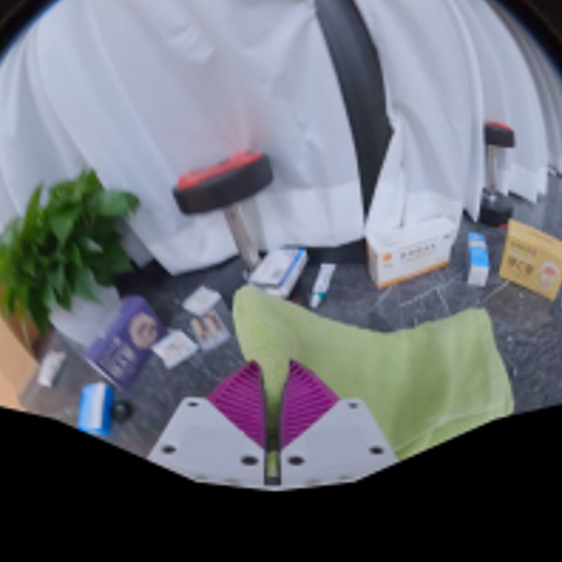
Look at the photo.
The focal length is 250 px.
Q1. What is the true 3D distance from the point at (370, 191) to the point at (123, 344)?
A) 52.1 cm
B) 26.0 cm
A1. A

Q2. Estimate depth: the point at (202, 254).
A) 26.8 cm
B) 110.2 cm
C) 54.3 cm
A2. C

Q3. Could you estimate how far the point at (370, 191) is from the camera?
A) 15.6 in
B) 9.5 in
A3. A

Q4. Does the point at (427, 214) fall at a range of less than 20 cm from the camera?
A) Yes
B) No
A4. B

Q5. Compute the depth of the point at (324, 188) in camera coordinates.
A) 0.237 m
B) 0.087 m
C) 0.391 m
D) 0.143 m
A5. C

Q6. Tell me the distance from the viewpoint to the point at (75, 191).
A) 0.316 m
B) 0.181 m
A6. A

